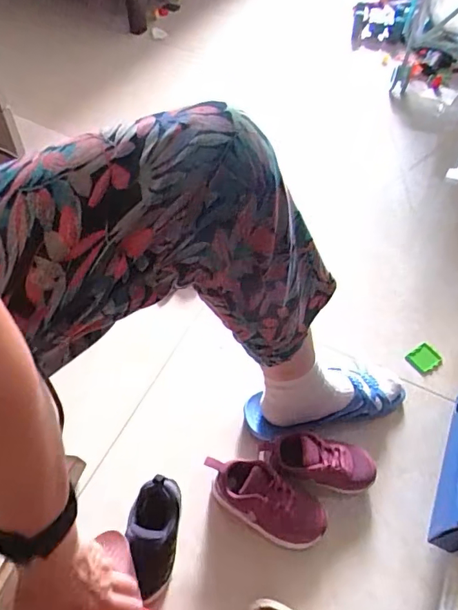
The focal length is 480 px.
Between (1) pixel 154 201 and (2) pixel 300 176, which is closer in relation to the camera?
(1) pixel 154 201

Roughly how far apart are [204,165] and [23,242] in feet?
0.503

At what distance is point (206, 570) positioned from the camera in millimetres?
637

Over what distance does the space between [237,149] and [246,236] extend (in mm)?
77

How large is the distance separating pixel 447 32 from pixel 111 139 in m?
1.334

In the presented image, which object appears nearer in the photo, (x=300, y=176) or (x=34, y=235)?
(x=34, y=235)

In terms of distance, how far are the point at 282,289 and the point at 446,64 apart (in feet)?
4.428

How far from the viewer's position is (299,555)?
649 millimetres

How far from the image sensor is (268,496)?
633 mm

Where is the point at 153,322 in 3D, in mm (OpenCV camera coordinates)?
(-127, 30, 805)

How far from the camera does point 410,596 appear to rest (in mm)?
620

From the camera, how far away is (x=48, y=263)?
0.371 m

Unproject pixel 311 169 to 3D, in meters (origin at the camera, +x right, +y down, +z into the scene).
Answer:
(0.291, -0.475, 1.672)

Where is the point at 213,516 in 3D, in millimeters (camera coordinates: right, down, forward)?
(-22, 300, 676)

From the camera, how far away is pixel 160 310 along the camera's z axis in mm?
844

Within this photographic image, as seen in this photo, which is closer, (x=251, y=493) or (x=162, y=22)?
(x=251, y=493)

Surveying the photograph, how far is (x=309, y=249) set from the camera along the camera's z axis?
0.547 meters

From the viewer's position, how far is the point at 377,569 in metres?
0.641

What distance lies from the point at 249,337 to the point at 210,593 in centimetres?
34.7

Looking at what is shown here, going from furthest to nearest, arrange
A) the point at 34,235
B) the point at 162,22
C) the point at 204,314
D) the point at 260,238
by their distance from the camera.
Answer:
the point at 162,22, the point at 204,314, the point at 260,238, the point at 34,235

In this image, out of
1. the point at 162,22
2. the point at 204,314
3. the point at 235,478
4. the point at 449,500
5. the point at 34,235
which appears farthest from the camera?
the point at 162,22

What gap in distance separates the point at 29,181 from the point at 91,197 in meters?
0.051

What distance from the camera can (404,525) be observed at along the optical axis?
0.675 m
